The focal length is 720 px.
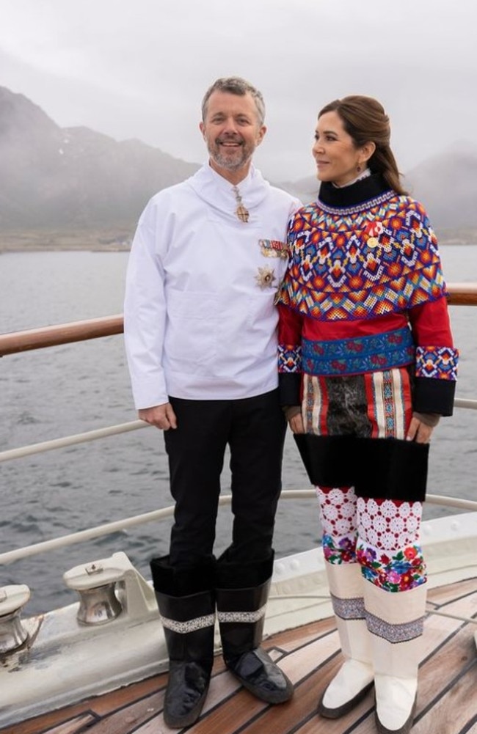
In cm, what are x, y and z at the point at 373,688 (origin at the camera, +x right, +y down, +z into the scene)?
(33, 79, 175)

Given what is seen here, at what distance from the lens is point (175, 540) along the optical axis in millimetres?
1769

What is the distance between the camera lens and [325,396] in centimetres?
159

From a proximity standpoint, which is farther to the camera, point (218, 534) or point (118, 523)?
point (218, 534)

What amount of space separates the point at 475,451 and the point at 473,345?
374 inches

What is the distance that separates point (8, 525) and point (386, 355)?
11157mm

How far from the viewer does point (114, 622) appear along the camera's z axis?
201 cm

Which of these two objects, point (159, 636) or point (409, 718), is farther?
point (159, 636)

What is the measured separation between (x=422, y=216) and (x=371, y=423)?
1.48 feet

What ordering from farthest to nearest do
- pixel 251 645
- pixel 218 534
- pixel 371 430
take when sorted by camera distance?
pixel 218 534
pixel 251 645
pixel 371 430

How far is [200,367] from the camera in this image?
1.64 metres

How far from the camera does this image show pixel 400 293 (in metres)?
1.49

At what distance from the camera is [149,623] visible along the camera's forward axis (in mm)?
2031

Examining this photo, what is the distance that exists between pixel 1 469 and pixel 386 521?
13306mm

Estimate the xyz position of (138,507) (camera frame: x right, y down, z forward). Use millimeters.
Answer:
(-1710, 2405, 12219)

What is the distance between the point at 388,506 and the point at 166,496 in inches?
440

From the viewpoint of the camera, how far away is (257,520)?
1778 mm

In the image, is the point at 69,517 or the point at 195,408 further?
the point at 69,517

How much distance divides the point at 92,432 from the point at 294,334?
0.67 metres

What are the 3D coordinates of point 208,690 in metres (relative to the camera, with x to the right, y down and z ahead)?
(-0.08, 0.81, 1.79)

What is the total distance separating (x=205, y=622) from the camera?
1.80m

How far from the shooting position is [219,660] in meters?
1.92

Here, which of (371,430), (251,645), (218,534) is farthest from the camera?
(218,534)
